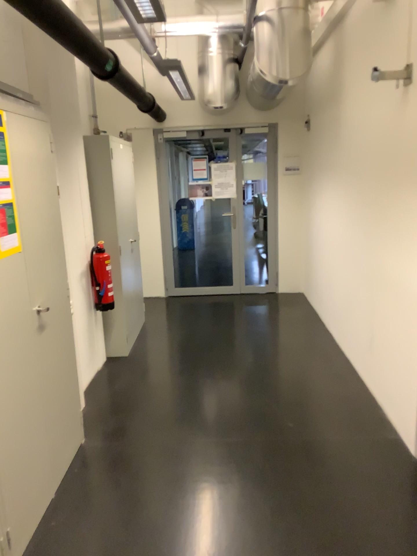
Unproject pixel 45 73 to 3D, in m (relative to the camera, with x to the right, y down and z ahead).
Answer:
(-0.96, -1.18, 2.73)

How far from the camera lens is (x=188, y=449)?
8.70 feet

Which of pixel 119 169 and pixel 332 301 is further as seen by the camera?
pixel 332 301

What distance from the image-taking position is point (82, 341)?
3430 millimetres

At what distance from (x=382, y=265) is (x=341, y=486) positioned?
1.34m

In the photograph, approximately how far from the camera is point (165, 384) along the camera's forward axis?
349 centimetres

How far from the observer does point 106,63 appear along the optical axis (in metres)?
2.66

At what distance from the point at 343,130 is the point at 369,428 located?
7.40 ft

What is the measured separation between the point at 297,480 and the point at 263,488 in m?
0.19

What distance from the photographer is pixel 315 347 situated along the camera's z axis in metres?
4.10

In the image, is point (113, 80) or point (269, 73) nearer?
point (113, 80)

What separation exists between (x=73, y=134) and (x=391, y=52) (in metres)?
2.27

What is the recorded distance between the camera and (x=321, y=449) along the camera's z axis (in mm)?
2596

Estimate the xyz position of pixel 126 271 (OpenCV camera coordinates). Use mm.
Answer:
(-710, -3, 3996)

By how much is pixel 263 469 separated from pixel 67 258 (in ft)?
6.32

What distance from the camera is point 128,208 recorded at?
4.01 m

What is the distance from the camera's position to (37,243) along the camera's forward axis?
2189 mm

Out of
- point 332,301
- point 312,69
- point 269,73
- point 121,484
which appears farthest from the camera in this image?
point 312,69

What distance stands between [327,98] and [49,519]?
3.83 m

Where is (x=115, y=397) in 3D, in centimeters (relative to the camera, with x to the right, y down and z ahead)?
(-67, 90, 331)

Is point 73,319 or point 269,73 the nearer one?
point 73,319

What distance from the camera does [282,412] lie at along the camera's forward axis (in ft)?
9.86

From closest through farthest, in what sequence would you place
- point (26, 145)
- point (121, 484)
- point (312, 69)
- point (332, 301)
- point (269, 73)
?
point (26, 145)
point (121, 484)
point (269, 73)
point (332, 301)
point (312, 69)
